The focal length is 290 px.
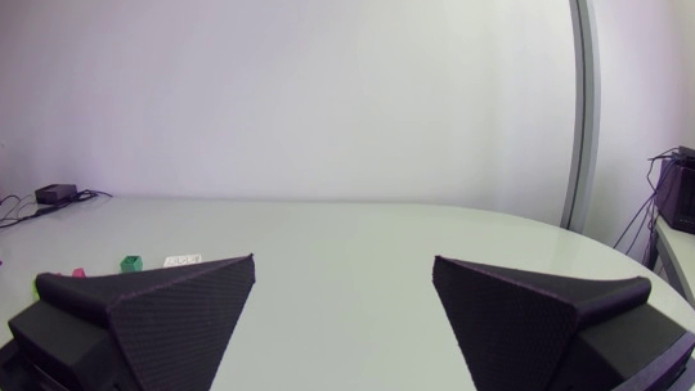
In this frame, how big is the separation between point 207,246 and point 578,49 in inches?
36.36

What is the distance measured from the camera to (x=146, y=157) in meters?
0.795

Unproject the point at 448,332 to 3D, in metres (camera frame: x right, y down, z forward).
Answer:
(0.118, 0.161, 0.302)

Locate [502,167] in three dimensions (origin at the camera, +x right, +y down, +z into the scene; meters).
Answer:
(0.454, -0.079, 0.773)

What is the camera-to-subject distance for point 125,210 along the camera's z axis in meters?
0.691

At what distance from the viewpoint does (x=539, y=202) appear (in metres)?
0.799

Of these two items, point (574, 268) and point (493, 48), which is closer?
point (574, 268)

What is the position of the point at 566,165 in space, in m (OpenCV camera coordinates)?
(0.718, -0.094, 0.761)

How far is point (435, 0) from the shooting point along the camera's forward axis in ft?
2.113

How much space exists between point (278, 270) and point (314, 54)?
55.4cm

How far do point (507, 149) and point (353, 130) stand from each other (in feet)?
1.488

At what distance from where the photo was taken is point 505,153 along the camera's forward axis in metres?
0.762

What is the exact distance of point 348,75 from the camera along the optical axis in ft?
2.357

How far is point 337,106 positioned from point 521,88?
540 millimetres

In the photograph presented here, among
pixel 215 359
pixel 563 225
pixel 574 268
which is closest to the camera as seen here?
pixel 215 359

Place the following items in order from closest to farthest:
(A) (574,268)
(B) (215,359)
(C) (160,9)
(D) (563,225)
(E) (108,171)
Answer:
(B) (215,359), (A) (574,268), (D) (563,225), (C) (160,9), (E) (108,171)

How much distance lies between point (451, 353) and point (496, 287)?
0.258 meters

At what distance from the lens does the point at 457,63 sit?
696 mm

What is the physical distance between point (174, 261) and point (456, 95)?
75.5 centimetres

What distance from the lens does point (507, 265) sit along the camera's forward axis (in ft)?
1.436

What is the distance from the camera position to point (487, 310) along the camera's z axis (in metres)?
0.072

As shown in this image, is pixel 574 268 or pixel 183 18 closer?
pixel 574 268

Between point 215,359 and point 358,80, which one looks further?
point 358,80
